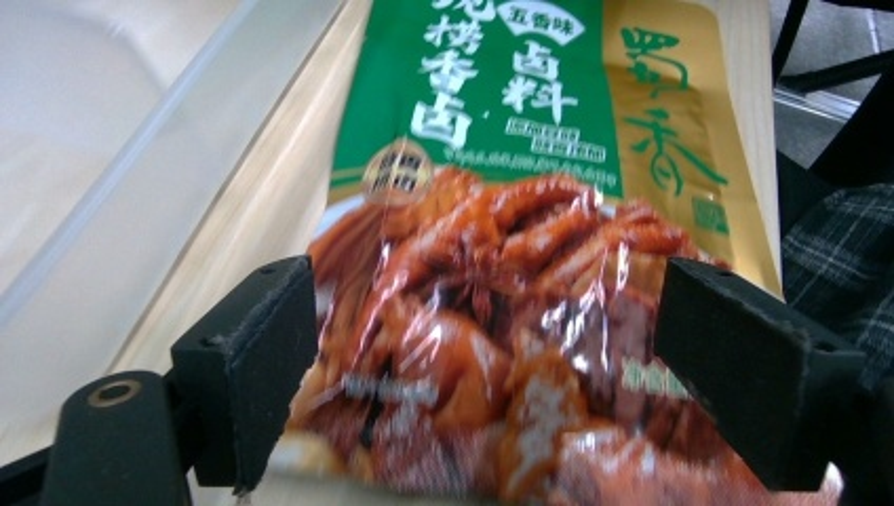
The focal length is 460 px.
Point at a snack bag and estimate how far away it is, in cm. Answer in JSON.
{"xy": [540, 169], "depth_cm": 15.7}
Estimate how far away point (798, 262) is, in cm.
23.7
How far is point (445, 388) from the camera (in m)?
0.12
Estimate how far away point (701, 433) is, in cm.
12.2
